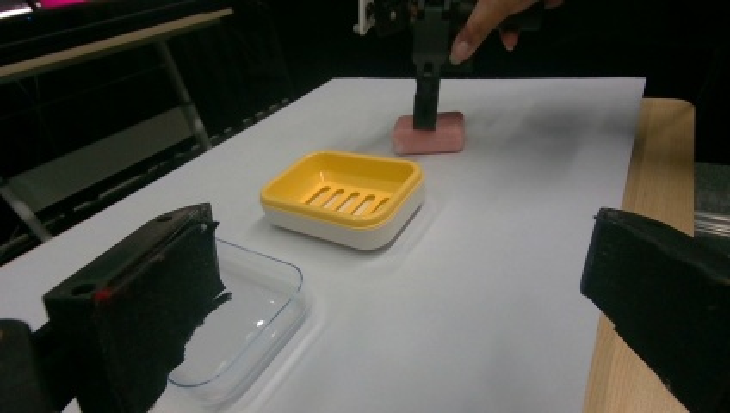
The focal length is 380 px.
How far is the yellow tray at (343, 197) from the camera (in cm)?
33.6
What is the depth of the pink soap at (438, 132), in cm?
39.6
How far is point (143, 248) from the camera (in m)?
0.067
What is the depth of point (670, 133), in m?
0.393
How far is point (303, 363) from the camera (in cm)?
22.2
